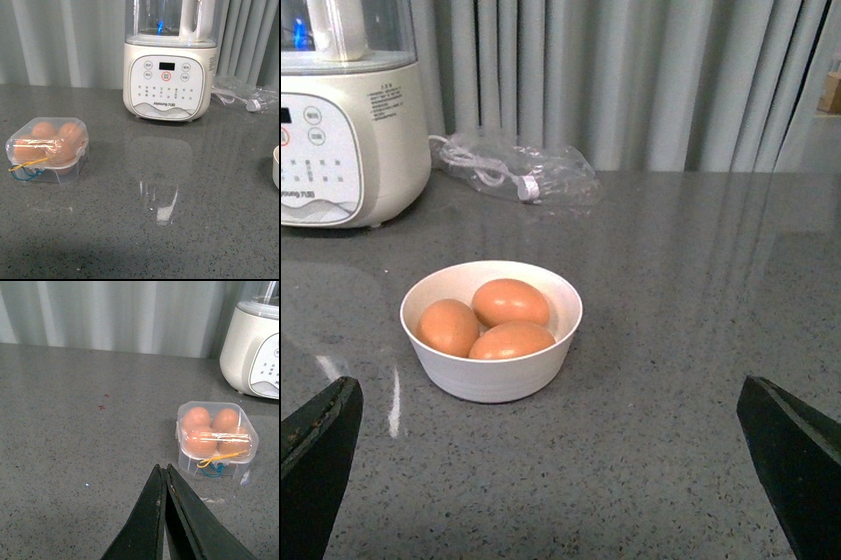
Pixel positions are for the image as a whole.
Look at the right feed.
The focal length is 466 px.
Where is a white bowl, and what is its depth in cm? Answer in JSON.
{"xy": [494, 381], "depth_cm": 27.2}
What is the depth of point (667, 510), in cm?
22.8
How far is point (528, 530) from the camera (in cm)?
22.1
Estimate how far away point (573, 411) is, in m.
0.286
